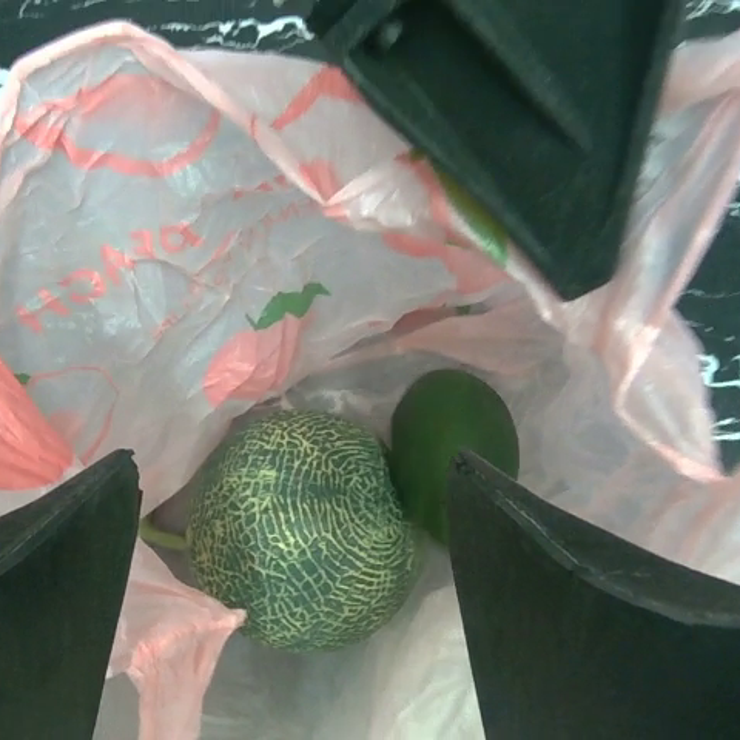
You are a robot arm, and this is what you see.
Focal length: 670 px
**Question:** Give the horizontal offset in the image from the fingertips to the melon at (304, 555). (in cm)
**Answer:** right 0.5

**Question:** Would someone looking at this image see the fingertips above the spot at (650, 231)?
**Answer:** no

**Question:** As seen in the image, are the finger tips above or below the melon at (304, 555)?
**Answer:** above

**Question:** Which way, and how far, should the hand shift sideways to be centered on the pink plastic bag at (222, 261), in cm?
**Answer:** left 2.5

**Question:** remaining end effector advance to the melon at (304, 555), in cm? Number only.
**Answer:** 4.5

